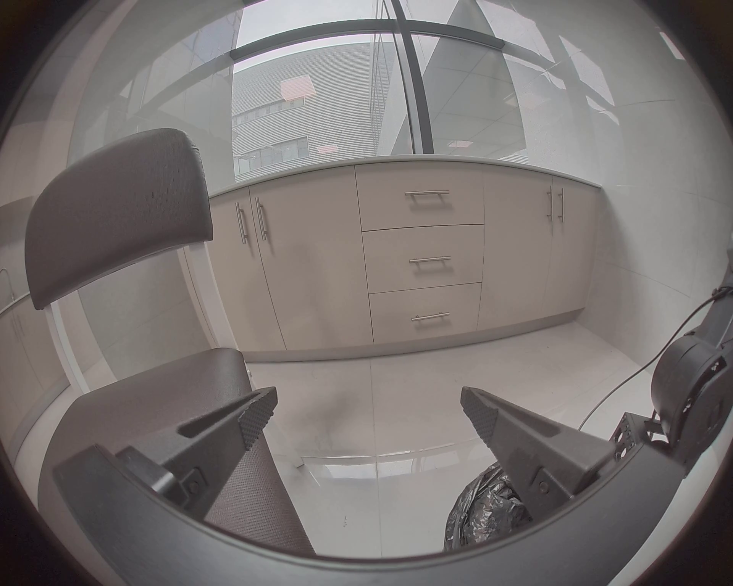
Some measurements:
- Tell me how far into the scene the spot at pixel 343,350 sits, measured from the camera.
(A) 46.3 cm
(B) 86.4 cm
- (B) 86.4 cm
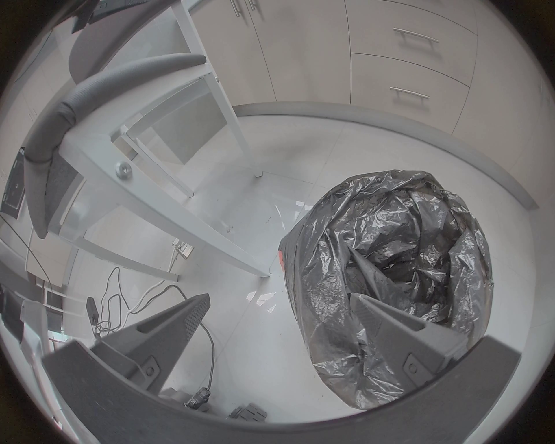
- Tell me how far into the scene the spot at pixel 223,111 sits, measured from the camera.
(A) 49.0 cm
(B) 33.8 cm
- (B) 33.8 cm
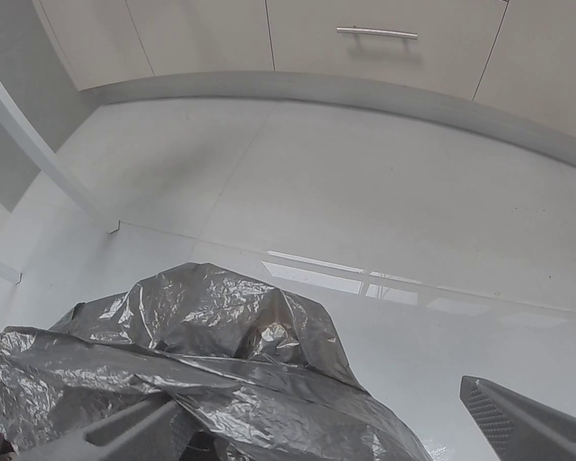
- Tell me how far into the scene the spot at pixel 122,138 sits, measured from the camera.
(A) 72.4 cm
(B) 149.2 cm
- (A) 72.4 cm
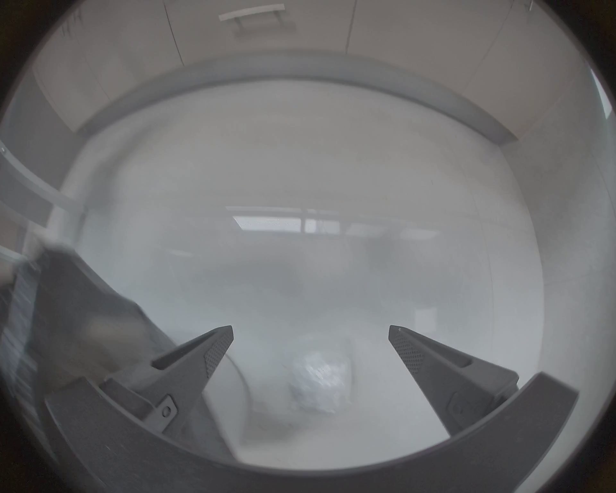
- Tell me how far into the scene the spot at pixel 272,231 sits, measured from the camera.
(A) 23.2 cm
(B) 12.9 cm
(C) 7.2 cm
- (A) 23.2 cm
